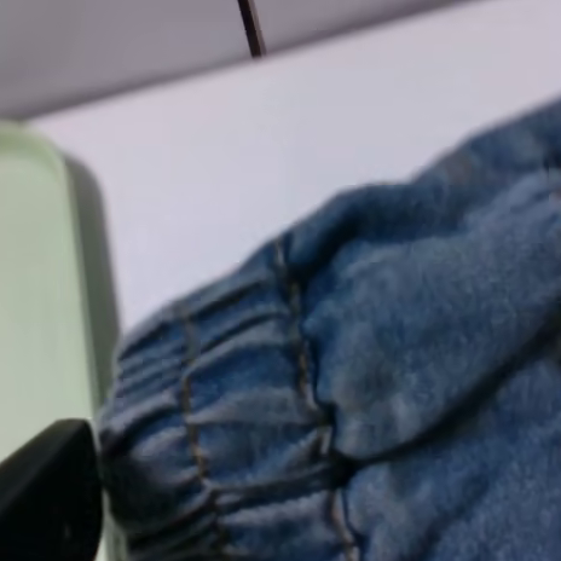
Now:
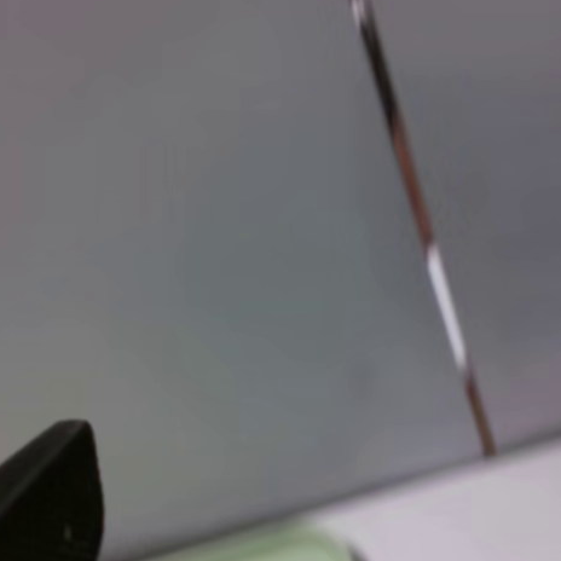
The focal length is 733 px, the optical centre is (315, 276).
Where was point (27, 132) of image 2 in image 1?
out of view
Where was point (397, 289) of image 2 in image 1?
out of view
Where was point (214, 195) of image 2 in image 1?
out of view
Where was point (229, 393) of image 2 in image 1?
out of view
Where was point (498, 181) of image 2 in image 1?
out of view
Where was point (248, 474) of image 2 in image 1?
out of view
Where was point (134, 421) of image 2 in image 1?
out of view
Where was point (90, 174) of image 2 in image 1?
out of view
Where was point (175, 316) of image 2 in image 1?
out of view
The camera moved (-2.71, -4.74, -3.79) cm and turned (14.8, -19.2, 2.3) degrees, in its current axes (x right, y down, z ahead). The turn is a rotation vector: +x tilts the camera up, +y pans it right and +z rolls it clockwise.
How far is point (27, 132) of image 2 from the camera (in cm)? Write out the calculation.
Match in image 1: out of view, so can't triangulate
Depth ≈ 22.8 cm
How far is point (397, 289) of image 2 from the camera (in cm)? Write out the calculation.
Match in image 1: out of view, so can't triangulate
Depth ≈ 26.9 cm
